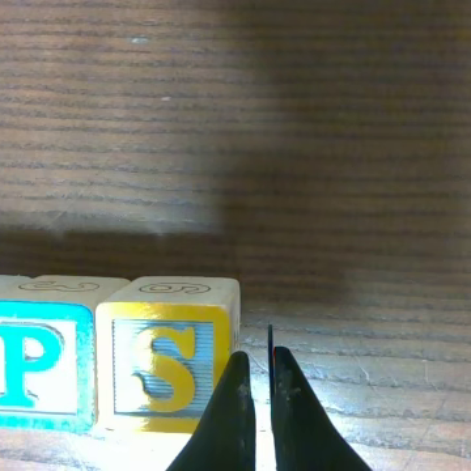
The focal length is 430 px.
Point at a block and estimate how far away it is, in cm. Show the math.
Pixel: (166, 321)
Edge pixels: (97, 352), (228, 356)
Span in the image = sqrt((228 - 97)**2 + (356 - 352)**2) = 131 px
Real span ~ 2.9 cm
Distance from the camera = focal length * real span / span in the image = 430 * 2.9 / 131 = 9.5 cm
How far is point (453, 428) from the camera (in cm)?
12.2
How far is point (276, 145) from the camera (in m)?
0.12
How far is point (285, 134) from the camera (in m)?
0.12
